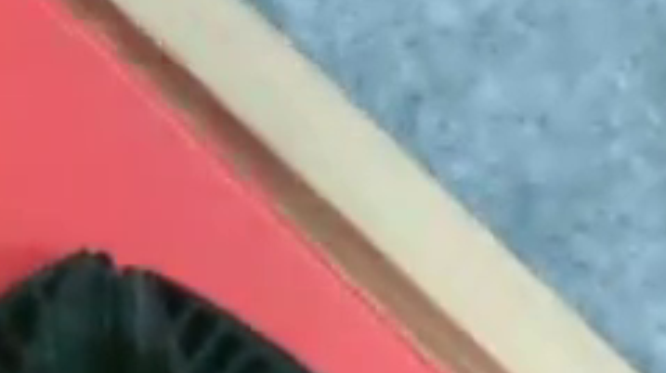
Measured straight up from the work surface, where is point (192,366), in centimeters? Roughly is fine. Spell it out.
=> Three centimetres.
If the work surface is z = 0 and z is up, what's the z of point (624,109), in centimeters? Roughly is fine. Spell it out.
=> Zero centimetres.
